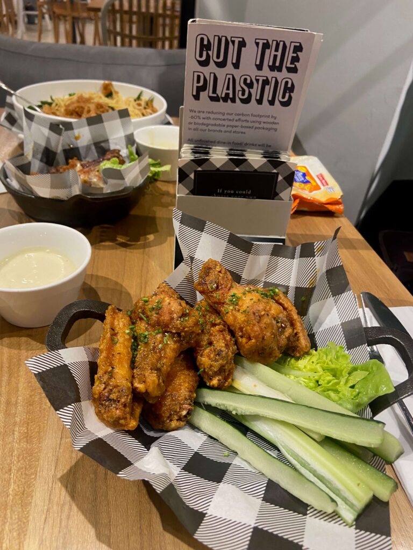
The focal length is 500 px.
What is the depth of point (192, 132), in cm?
42.6
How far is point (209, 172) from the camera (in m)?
0.421
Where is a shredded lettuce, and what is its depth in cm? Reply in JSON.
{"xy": [337, 376], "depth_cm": 35.3}
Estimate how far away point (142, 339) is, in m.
0.343
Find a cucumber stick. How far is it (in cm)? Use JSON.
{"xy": [297, 415], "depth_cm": 32.4}
